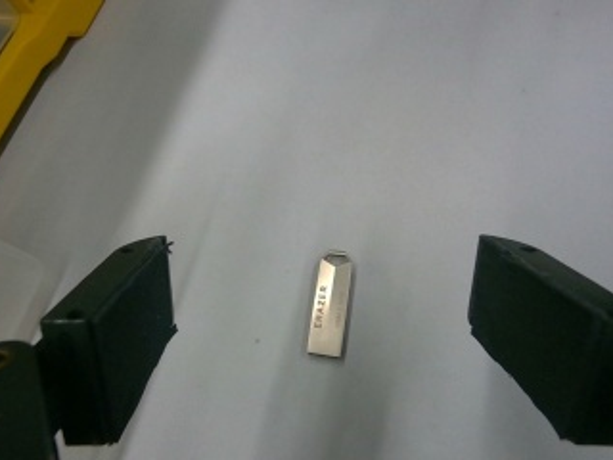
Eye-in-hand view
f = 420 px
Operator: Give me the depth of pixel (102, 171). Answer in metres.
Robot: 0.196
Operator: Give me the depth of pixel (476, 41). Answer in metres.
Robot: 0.188
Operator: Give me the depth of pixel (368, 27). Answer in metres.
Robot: 0.202
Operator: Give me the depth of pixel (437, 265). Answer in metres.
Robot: 0.153
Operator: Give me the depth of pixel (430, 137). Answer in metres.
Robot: 0.173
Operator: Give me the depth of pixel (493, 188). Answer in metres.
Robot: 0.160
